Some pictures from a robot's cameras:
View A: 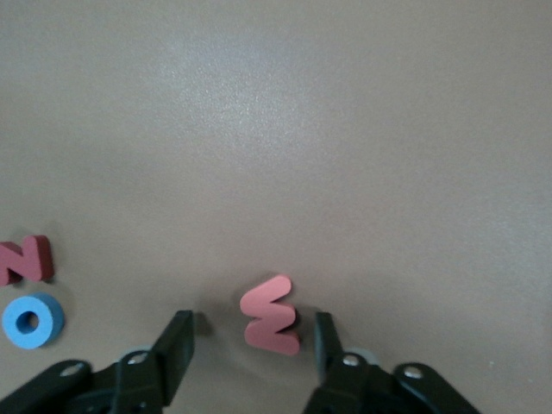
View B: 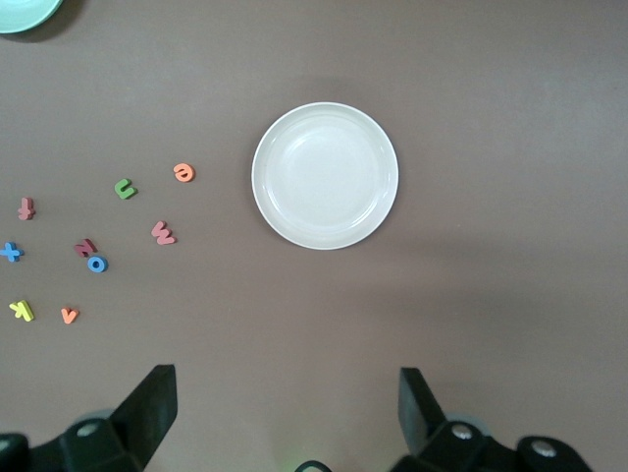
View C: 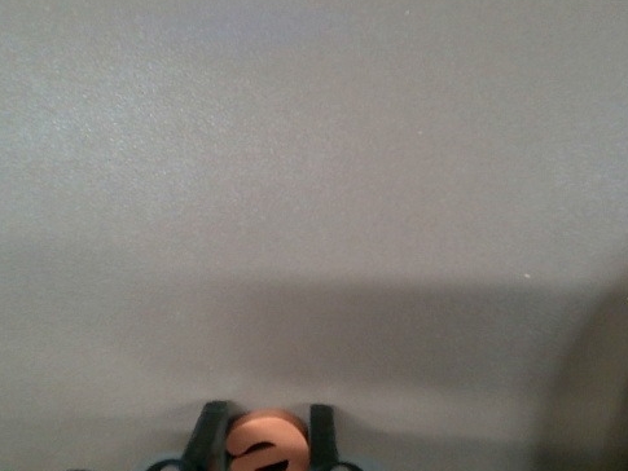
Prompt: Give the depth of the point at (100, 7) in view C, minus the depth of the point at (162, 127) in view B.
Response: -37.3 cm

